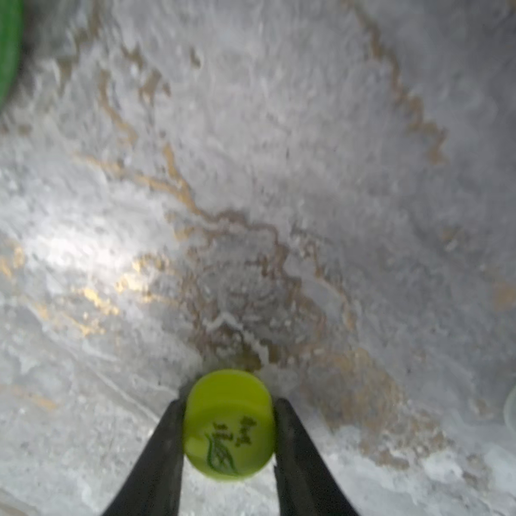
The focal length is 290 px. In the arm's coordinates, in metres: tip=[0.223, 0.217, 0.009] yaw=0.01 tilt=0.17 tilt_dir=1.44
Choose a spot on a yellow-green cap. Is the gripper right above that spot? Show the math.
Yellow-green cap: pixel (228, 434)
Going straight down, the gripper lands at: (233, 417)
Gap right in the image: about -0.002 m
Gap up in the image: about 0.007 m (measured in the arm's xy plane; from this camera angle, the point appears below the landing spot)
Image right, in the arm's axes = (cos(yaw), sin(yaw)) = (cos(0.01), sin(0.01)) = (1.000, 0.010)
Image up, in the arm's axes = (-sin(yaw), cos(yaw)) = (-0.010, 1.000)
Move = gap right * image right + gap up * image up = -0.002 * (1.000, 0.010) + 0.007 * (-0.010, 1.000) = (-0.002, 0.007) m
Target = tip + move = (0.223, 0.217) + (-0.002, 0.007) = (0.221, 0.224) m
Length of the move = sqrt((-0.002)^2 + 0.007^2) = 0.007 m
Lined up (within 0.02 m)? 0.007 < 0.02, so yes
